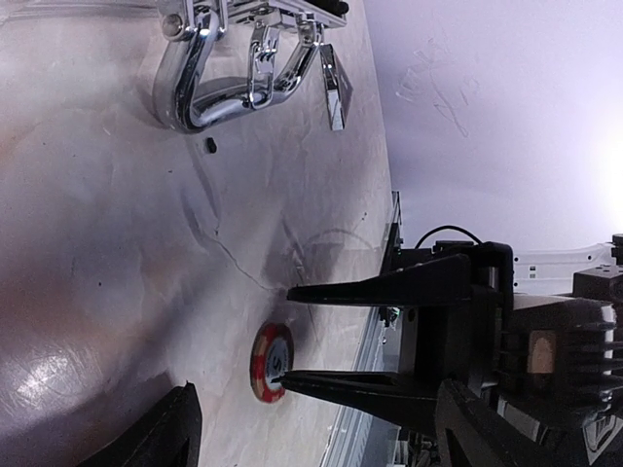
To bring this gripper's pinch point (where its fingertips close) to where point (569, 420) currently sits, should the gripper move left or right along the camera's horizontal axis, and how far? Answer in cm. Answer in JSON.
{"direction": "right", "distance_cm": 6.3}

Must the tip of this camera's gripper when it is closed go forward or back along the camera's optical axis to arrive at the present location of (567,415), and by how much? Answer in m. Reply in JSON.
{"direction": "back", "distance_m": 0.034}

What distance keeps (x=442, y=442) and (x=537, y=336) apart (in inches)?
1.67

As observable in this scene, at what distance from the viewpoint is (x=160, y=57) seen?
0.297ft

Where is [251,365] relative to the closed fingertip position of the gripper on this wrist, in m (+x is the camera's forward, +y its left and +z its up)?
(0.046, 0.028, -0.006)

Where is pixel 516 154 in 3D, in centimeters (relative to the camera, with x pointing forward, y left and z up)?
(57.5, -39.5, 15.5)

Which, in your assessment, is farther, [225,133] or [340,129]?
[340,129]

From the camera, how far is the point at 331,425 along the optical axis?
243mm

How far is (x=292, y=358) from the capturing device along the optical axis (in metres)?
0.179

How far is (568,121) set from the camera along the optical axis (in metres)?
0.510

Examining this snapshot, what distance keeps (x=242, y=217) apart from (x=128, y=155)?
0.062 m

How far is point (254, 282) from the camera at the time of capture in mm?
146

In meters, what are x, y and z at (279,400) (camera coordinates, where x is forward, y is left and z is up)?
(0.163, 0.017, -0.086)

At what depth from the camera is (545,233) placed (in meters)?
0.632

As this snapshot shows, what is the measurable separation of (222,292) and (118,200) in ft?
0.184

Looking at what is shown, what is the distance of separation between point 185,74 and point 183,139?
0.105 feet

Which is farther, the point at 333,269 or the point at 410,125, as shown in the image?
the point at 410,125

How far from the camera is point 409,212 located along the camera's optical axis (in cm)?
69.4

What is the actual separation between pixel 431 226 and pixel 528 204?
0.709ft

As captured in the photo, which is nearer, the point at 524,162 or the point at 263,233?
the point at 263,233

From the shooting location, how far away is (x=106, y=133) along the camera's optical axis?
0.075m

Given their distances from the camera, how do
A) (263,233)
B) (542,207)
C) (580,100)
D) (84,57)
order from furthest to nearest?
(542,207)
(580,100)
(263,233)
(84,57)

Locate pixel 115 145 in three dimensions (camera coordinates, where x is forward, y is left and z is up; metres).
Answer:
(0.078, 0.052, 0.023)

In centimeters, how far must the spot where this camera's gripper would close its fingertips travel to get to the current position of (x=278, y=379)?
6.3

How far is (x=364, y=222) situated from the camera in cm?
36.4

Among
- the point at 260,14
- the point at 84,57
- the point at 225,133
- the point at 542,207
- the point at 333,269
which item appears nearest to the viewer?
the point at 84,57

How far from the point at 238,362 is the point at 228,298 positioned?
0.092ft
